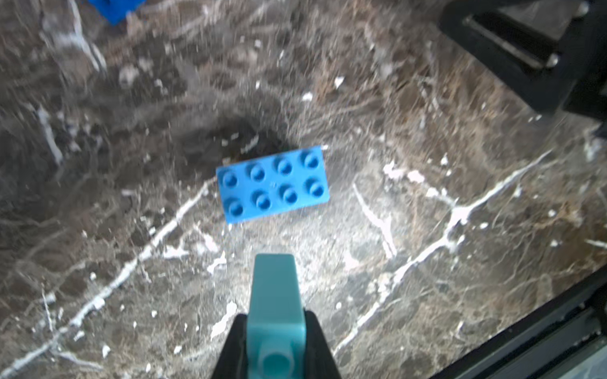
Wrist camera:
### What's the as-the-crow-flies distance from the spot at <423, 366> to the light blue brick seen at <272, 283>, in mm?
Roughly 238 mm

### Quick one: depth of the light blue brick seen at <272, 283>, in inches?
Roughly 4 in

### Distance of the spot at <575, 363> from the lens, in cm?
Roughly 30 cm

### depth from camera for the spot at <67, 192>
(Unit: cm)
Roughly 18 cm

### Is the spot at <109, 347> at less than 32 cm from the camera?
Yes

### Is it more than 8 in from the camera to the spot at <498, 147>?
Yes

